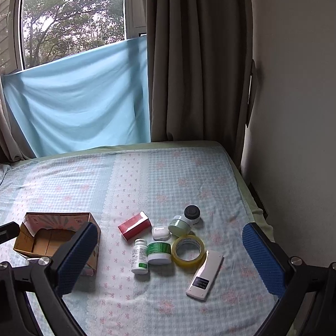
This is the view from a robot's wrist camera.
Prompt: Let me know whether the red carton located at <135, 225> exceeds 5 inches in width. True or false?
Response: false

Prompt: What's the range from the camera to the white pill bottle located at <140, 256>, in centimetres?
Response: approximately 46.0 centimetres

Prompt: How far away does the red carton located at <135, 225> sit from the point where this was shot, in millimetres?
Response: approximately 554 millimetres

